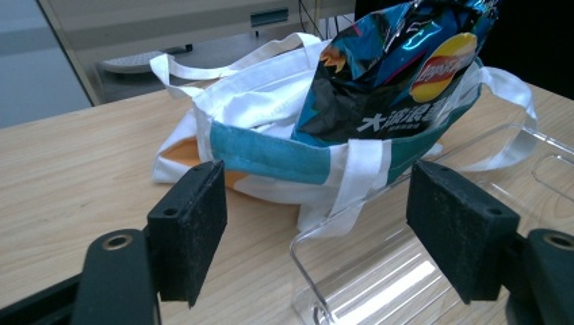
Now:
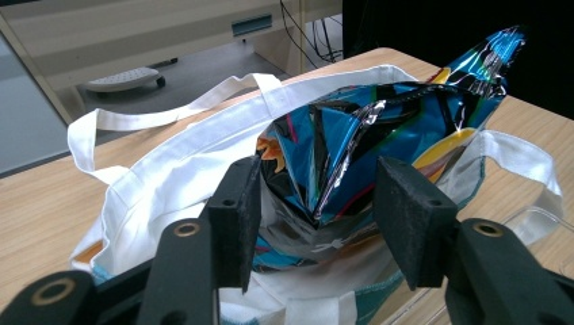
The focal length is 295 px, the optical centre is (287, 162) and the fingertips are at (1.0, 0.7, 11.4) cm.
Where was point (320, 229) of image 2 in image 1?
[371, 94]
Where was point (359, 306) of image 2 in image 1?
[393, 157]
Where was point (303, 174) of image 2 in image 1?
[368, 50]
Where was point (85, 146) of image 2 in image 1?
[164, 76]
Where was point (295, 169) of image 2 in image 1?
[360, 53]
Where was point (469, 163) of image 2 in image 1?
[468, 90]
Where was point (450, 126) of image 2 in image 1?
[459, 31]
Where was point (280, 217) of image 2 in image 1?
[337, 101]
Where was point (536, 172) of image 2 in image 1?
[519, 99]
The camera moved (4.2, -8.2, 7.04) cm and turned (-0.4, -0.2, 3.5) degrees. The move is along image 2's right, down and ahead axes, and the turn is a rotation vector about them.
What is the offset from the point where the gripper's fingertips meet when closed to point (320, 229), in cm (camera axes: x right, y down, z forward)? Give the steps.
Match in image 1: (371, 94)
Lens distortion: small
With the camera's turn undone = (371, 94) rotated by (0.4, 0.2, -3.5) degrees = (368, 87)
Disparity in y = 87 - 229 = -142 px
Pixels from centre = 87 - 162 = -75 px
Depth = (focal length · move down - pixels from centre · move ahead) / disparity = (295 · (-8.2) - (-75) · 7.04) / (-142) = (-2419 - (-528)) / (-142) = -1891 / (-142) = 13.3 cm
Right of the camera = (x - centre x) · depth / focal length = (320 - 287) · 13.3 / 295 = 1.5 cm
Down from the camera = (y - centre y) · depth / focal length = (229 - 162) · 13.3 / 295 = 3.0 cm
From the fingertips = (right, down, depth) - fingertips = (1.5, 3.0, 13.3) - (1.0, 0.7, 11.4) = (0.5, 2.3, 1.9) cm
Between the fingers? no
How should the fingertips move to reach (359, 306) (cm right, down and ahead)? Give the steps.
Match in image 1: (393, 157)
Lens distortion: small
With the camera's turn undone = (393, 157) rotated by (0.4, 0.2, -3.5) degrees = (394, 148)
Disparity in y = 148 - 306 = -158 px
Pixels from centre = 148 - 162 = -14 px
Depth = (focal length · move down - pixels from centre · move ahead) / disparity = (295 · (-8.2) - (-14) · 7.04) / (-158) = (-2419 - (-98.56)) / (-158) = -2320.44 / (-158) = 14.7 cm
Right of the camera = (x - centre x) · depth / focal length = (359 - 287) · 14.7 / 295 = 3.6 cm
Down from the camera = (y - centre y) · depth / focal length = (306 - 162) · 14.7 / 295 = 7.2 cm
From the fingertips = (right, down, depth) - fingertips = (3.6, 7.2, 14.7) - (1.0, 0.7, 11.4) = (2.6, 6.5, 3.3) cm
Between the fingers? no
